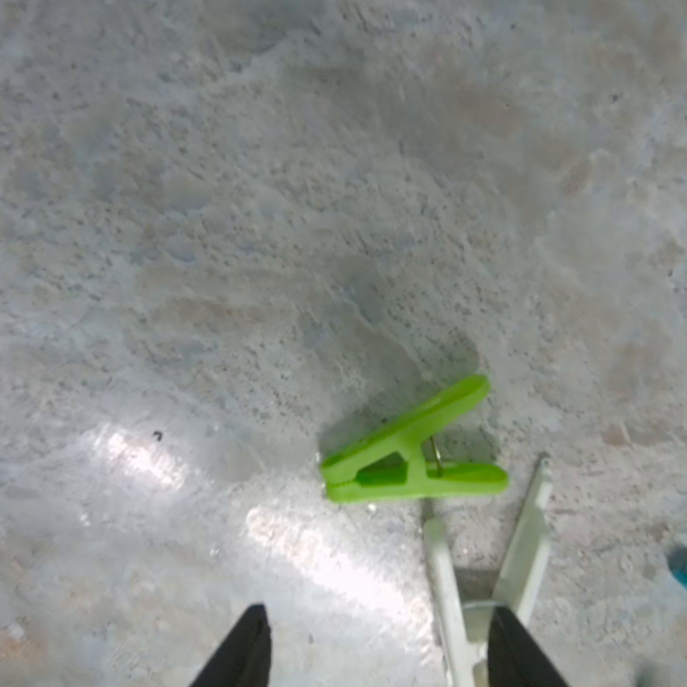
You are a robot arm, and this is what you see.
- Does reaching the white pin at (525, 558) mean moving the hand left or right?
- Right
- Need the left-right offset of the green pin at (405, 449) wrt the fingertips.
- Right: 0.7 cm
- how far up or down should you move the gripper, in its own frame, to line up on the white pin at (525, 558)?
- Down: 2.0 cm
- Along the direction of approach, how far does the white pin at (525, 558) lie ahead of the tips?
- Approx. 3.1 cm
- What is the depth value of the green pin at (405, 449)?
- Approx. 12.0 cm
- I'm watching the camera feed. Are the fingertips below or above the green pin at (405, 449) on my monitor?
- Below
